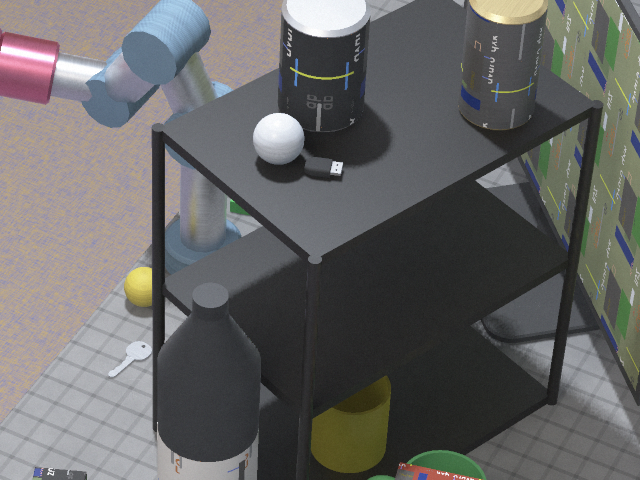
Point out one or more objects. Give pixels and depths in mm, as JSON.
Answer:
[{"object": "mug", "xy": [354, 430], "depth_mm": 2293}, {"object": "ball", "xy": [139, 286], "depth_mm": 2470}]

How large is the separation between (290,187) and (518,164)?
0.651m

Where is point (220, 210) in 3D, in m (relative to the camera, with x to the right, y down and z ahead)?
(-0.098, -0.029, 2.481)

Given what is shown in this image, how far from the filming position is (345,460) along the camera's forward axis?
2321 millimetres

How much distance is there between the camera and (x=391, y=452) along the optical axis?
7.722 ft

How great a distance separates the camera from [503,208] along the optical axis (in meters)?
2.340

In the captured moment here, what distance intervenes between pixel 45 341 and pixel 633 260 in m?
1.642

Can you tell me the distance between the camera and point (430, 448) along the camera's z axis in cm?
235.9

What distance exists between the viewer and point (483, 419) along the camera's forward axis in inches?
94.09

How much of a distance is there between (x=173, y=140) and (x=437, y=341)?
11.97 inches

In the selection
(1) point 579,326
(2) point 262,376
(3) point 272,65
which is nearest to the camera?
(2) point 262,376

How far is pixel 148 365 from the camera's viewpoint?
243.9 centimetres

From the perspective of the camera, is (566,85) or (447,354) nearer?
(566,85)

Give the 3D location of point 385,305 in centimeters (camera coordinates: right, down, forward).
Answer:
(5.8, 5.8, 223.8)

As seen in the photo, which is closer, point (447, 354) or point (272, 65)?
point (447, 354)

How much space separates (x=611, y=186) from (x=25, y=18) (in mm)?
2192

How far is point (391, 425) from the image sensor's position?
2379 millimetres

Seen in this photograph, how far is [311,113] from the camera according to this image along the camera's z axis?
2111mm
